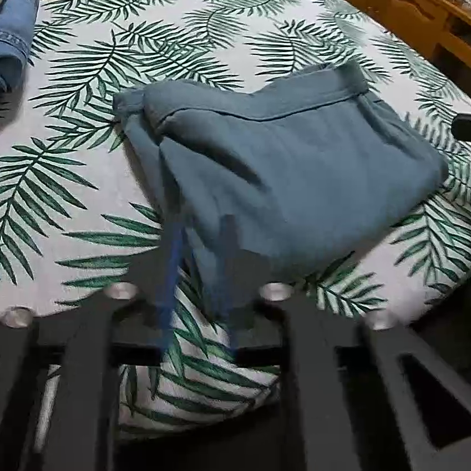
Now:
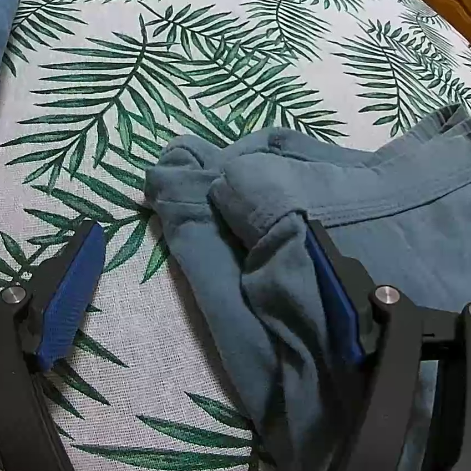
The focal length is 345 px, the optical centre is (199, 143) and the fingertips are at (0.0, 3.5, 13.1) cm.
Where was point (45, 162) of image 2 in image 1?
[56, 105]
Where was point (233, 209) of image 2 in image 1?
[149, 107]
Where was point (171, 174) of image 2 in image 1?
[124, 93]
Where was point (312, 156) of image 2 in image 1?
[205, 88]
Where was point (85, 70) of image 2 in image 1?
[77, 61]
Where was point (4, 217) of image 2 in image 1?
[33, 131]
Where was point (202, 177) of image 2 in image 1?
[138, 91]
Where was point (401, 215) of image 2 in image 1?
[270, 122]
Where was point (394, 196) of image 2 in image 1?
[262, 106]
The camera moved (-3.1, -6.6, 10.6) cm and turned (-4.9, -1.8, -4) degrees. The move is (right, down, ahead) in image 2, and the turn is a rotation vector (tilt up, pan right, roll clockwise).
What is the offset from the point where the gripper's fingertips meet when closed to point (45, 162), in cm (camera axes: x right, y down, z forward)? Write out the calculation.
Same point in image 1: (56, 105)
Lens distortion: too large to triangulate
Depth by eye: about 14.0 cm
Right of the camera: about -6.8 cm
Down from the camera: about 0.8 cm
Offset = (right, down, depth) - fingertips = (-6.8, 0.8, 14.0) - (0.0, 3.5, 13.1) = (-6.8, -2.7, 0.9) cm
Between the fingers? no
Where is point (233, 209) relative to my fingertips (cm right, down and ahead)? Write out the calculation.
Same point in image 1: (149, 107)
Lens distortion: small
Without the rotation = (149, 107) rotated by (4.9, 1.8, 4) degrees = (163, 74)
Parallax in y = 74 - 209 = -135 px
Pixels from centre = 74 - 143 = -69 px
Depth = (focal length * move down - pixels from centre * move ahead) / parallax = (345 * (-6.6) - (-69) * 10.6) / (-135) = (-2277 - (-731.4)) / (-135) = -1545.6 / (-135) = 11.4 cm
Right of the camera = (x - centre x) * depth / focal length = (233 - 199) * 11.4 / 345 = 1.1 cm
Down from the camera = (y - centre y) * depth / focal length = (209 - 143) * 11.4 / 345 = 2.2 cm
Offset = (right, down, depth) - fingertips = (1.1, 2.2, 11.4) - (0.0, 3.5, 13.1) = (1.1, -1.3, -1.7) cm
Between the fingers? maybe
